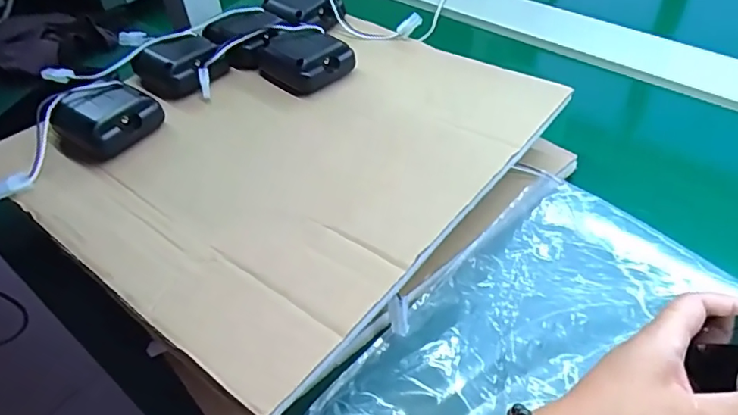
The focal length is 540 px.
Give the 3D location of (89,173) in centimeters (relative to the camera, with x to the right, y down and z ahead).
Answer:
(-20.7, -2.5, 39.6)

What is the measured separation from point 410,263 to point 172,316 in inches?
5.59

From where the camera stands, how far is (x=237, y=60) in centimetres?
48.8

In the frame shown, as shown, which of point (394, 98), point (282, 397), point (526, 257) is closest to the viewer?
point (282, 397)

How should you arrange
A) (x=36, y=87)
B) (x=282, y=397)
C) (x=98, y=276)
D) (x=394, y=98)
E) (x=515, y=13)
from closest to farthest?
(x=282, y=397)
(x=98, y=276)
(x=394, y=98)
(x=36, y=87)
(x=515, y=13)

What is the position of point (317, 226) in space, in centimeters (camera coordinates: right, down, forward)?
(-3.4, 1.2, 35.9)

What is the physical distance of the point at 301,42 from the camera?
468 millimetres

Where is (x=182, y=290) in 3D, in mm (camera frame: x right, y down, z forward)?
(-111, 49, 318)

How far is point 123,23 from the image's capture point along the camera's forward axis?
672 mm

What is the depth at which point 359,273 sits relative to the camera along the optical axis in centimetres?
31.9

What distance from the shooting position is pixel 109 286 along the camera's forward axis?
32.3 centimetres

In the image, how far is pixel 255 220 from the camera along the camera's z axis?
1.208ft

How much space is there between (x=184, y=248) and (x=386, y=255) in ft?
0.426

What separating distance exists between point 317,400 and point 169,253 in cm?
13.0

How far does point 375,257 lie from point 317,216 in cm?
6.0

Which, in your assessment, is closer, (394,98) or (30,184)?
(30,184)

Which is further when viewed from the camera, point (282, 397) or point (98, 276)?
point (98, 276)

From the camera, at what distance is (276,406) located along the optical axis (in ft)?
0.857

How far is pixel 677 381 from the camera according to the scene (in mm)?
256

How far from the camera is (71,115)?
0.411m

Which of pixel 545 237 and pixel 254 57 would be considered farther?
pixel 254 57

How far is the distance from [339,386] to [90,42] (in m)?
0.505

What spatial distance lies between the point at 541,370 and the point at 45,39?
62.7 cm
